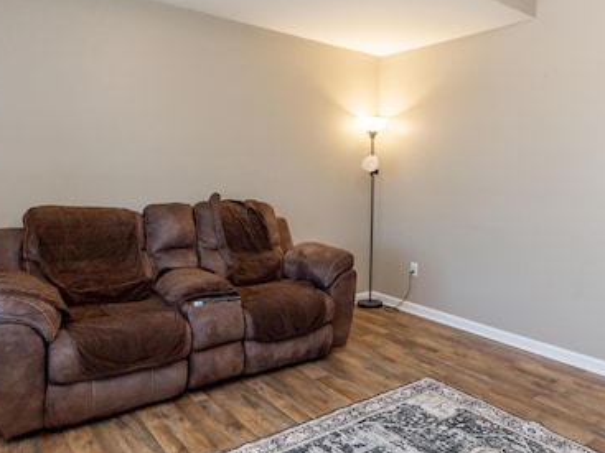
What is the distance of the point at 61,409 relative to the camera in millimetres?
2367

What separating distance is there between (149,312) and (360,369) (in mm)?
1281

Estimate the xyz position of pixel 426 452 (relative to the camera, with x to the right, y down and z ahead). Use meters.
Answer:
(0.54, 0.97, 2.13)

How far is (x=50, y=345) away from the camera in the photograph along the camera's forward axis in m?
2.33

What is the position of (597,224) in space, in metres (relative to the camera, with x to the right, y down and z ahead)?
(1.85, -0.01, 2.94)

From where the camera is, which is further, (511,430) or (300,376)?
(300,376)

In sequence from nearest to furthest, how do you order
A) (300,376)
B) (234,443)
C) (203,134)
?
(234,443), (300,376), (203,134)

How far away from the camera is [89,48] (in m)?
3.12

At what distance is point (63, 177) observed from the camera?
10.3 ft

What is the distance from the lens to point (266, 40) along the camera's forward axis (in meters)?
3.80

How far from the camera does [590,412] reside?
247cm

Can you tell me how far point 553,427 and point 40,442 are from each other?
2339 mm

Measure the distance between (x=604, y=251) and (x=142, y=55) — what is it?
126 inches

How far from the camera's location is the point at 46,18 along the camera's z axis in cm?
298

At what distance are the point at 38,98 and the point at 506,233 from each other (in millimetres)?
3146

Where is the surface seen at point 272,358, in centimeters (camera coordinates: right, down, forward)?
(-16, 77, 296)

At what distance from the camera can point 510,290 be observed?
11.4ft

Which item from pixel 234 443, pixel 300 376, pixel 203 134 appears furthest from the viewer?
pixel 203 134

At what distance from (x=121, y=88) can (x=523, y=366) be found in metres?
3.12

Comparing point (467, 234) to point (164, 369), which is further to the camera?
point (467, 234)

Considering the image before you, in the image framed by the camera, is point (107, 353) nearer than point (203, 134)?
Yes

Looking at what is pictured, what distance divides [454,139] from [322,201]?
1227mm

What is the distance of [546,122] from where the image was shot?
3.15 metres
